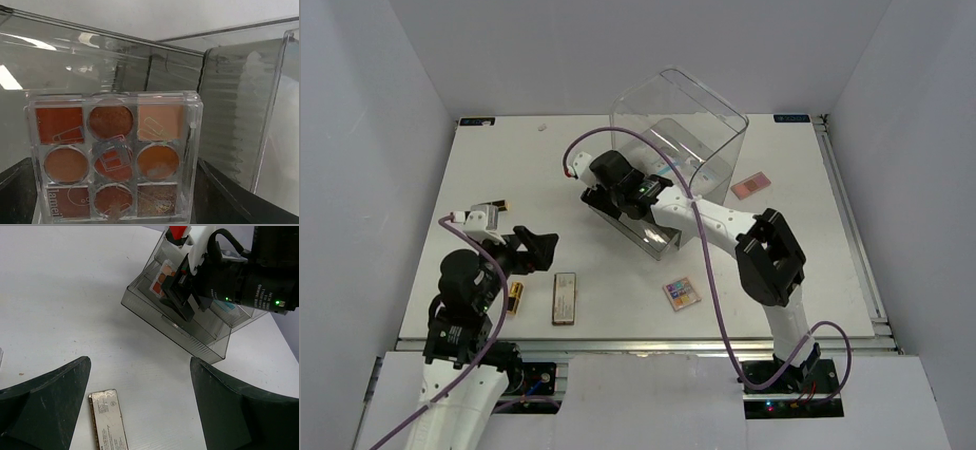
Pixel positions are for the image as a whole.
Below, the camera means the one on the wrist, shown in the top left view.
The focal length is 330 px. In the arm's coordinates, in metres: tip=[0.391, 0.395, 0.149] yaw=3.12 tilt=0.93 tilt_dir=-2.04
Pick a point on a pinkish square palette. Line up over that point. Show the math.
Pinkish square palette: at (113, 159)
Spot straight below the gripper: (116, 166)
Gap right in the image ≈ -0.008 m
Gap up in the image ≈ 0.006 m
Image right, in the arm's axes = (cos(yaw), sin(yaw)) = (cos(3.12), sin(3.12)) = (-1.000, 0.022)
Image up, in the arm's axes = (-sin(yaw), cos(yaw)) = (-0.022, -1.000)
Move = gap right * image right + gap up * image up = -0.008 * (-1.000, 0.022) + 0.006 * (-0.022, -1.000) = (0.008, -0.006) m
Goal = tip + move = (0.391, 0.395) + (0.008, -0.006) = (0.399, 0.389) m
Distance to move = sqrt(0.008^2 + (-0.006)^2) = 0.010 m
Lined up already (within 0.02 m)? 0.010 < 0.02, so yes
